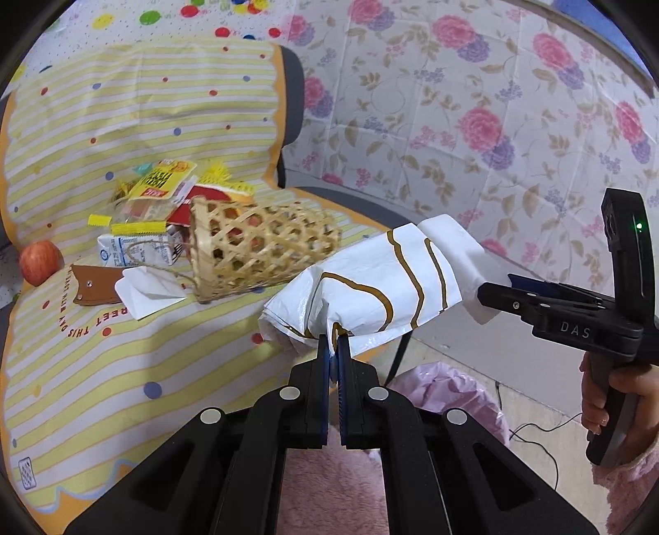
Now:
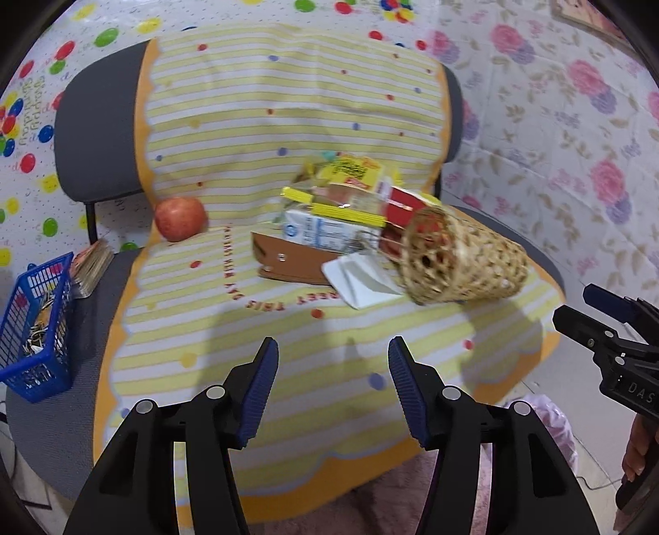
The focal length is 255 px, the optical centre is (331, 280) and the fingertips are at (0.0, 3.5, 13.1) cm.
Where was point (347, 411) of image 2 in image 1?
[126, 421]
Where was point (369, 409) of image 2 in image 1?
[149, 416]
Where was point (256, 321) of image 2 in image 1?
[72, 347]
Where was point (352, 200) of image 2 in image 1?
[149, 211]
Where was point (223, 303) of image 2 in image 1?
[56, 335]
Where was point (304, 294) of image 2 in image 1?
[102, 314]
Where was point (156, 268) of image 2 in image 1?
[24, 314]
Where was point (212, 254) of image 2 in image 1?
[57, 291]
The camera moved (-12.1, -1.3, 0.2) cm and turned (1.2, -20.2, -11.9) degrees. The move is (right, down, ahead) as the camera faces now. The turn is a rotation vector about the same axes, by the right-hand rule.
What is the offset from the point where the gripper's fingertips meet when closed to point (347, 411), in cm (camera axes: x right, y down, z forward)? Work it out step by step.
In image 1: (126, 421)
Lens distortion: too large to triangulate
Depth ≈ 15.2 cm
Right of the camera ≈ 1.1 cm
Down from the camera ≈ 8.6 cm
Offset = (right, down, depth) − fingertips = (1.1, 8.6, 15.2) − (0.0, 3.5, 13.1) = (1.1, 5.1, 2.1) cm
Between the fingers? no
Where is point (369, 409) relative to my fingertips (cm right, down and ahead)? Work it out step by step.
In image 1: (149, 416)
Lens distortion: too large to triangulate
Depth ≈ 15.6 cm
Right of the camera ≈ 2.6 cm
Down from the camera ≈ 8.8 cm
Offset = (right, down, depth) − fingertips = (2.6, 8.8, 15.6) − (0.0, 3.5, 13.1) = (2.6, 5.3, 2.5) cm
Between the fingers? no
